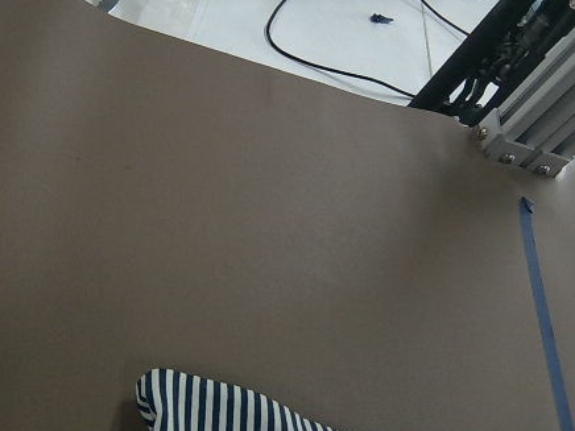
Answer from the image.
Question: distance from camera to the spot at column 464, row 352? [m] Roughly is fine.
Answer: 0.36 m.

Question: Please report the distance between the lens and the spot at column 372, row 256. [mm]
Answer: 378 mm.

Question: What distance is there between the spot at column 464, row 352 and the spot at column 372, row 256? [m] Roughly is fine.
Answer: 0.08 m.

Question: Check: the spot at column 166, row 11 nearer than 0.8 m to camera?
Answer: Yes.

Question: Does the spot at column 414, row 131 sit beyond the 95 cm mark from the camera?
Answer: No.

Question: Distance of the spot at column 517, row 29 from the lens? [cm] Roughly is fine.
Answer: 51 cm.

